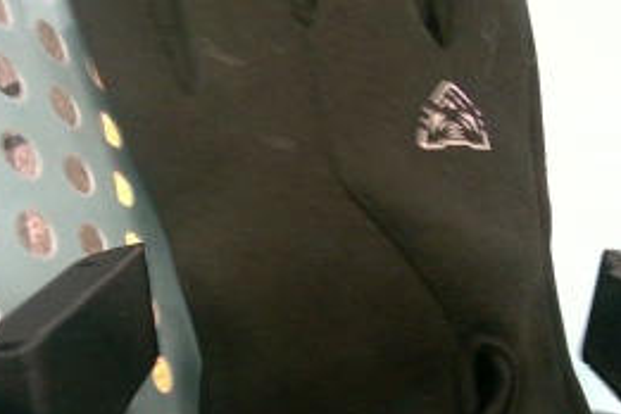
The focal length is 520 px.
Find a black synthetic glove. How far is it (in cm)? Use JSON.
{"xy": [331, 117], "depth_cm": 9.3}
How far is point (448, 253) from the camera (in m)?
0.090
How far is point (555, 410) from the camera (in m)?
0.096
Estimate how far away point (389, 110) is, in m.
0.094
